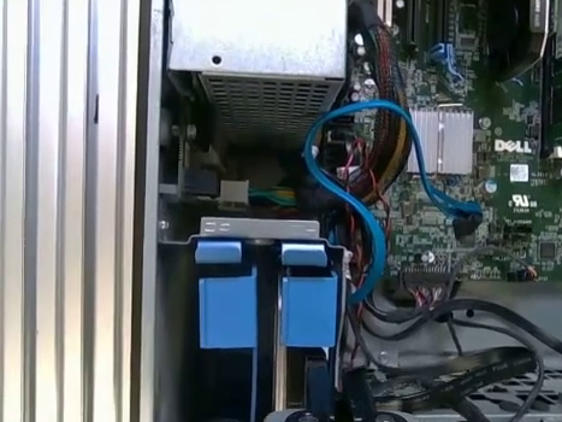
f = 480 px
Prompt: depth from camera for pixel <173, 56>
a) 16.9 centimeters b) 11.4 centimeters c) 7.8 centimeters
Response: a) 16.9 centimeters

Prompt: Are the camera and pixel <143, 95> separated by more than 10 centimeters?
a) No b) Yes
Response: b) Yes

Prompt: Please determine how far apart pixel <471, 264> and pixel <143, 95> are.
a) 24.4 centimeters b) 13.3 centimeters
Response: a) 24.4 centimeters

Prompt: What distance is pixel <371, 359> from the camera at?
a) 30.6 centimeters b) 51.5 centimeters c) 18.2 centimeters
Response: a) 30.6 centimeters

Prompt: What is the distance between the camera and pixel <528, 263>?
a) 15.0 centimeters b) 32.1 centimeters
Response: b) 32.1 centimeters

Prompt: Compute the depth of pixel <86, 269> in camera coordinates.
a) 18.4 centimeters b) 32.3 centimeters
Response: b) 32.3 centimeters

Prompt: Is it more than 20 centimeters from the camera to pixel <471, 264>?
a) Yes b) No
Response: a) Yes

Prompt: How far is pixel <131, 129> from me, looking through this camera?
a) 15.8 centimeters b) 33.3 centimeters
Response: b) 33.3 centimeters

